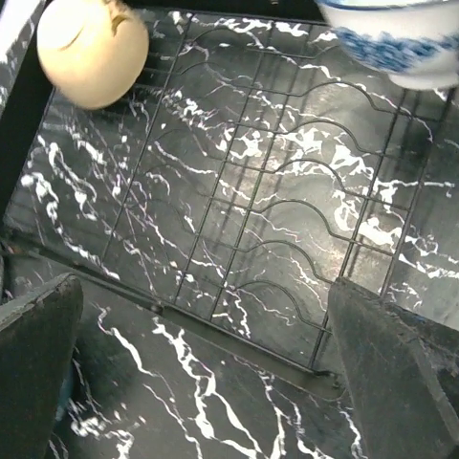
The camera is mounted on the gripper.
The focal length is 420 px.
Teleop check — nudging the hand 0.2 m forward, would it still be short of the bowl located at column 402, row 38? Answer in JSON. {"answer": false}
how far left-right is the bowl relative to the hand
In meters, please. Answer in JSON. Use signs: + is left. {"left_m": -0.088}
